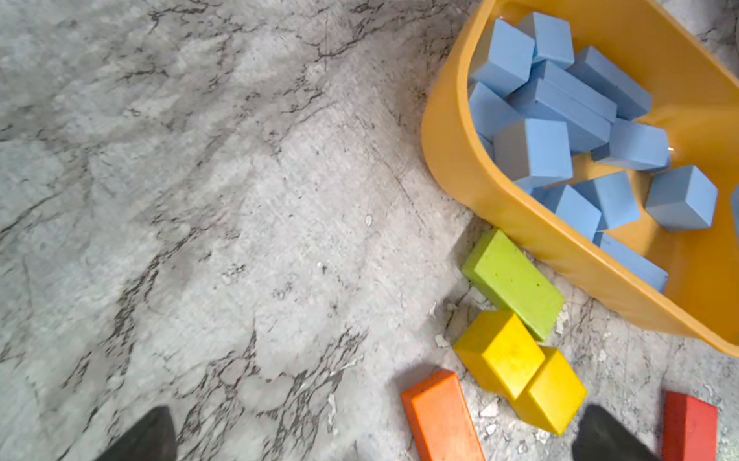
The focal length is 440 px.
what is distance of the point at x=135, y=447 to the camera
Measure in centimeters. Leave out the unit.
9.0

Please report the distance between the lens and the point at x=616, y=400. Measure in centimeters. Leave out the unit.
28.4

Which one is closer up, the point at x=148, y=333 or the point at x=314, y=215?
point at x=148, y=333

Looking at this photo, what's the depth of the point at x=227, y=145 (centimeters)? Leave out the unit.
21.1

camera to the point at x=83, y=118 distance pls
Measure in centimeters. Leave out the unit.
18.9

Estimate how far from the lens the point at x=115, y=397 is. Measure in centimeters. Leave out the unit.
18.6

